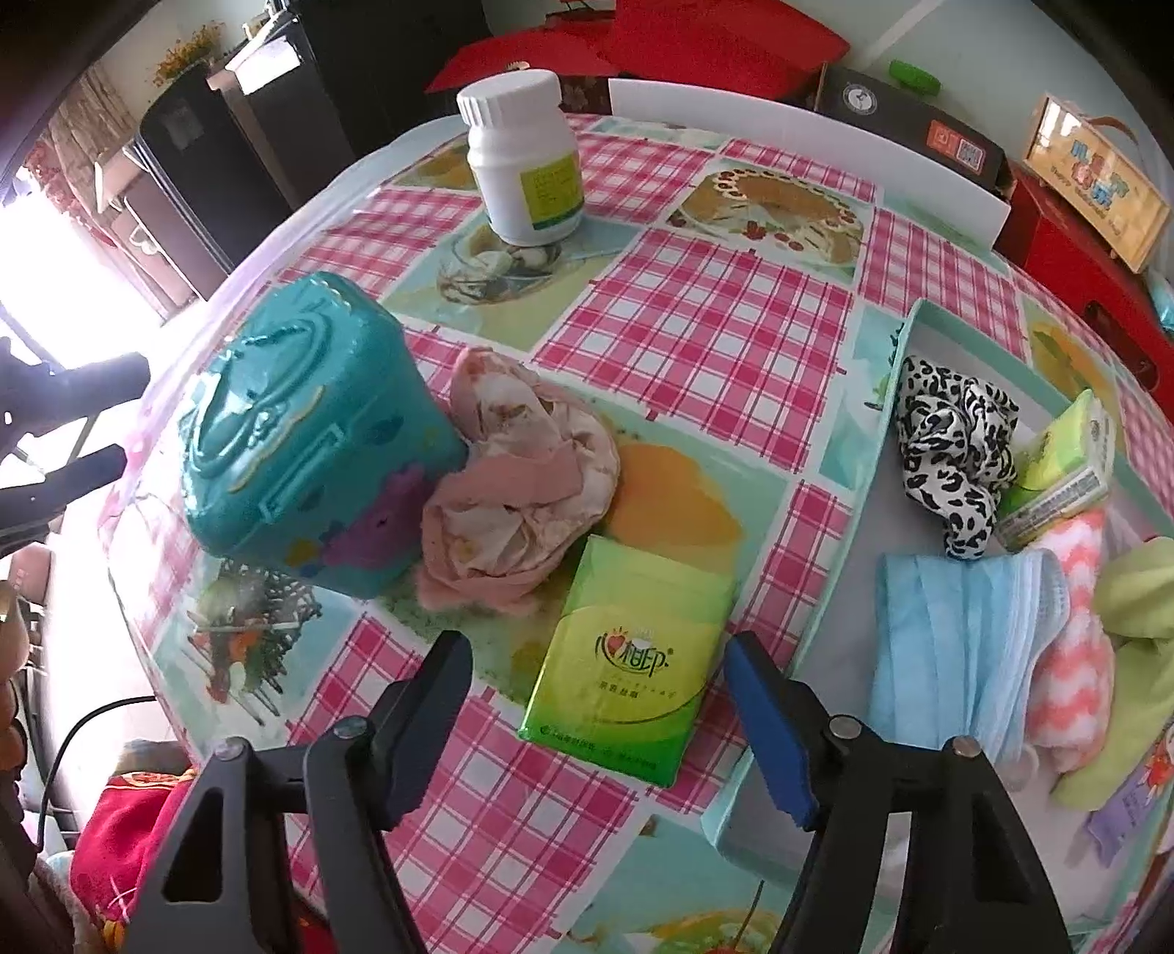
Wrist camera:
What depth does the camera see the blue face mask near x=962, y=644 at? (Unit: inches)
It's 3.7 inches away.
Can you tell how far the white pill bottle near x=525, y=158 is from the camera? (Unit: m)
Looks like 0.160 meters.
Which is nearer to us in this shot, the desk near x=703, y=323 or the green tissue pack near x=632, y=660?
The green tissue pack.
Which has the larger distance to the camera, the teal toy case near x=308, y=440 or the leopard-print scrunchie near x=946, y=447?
My answer is the leopard-print scrunchie.
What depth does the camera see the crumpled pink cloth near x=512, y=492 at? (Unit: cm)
It's 12.8 centimeters away.
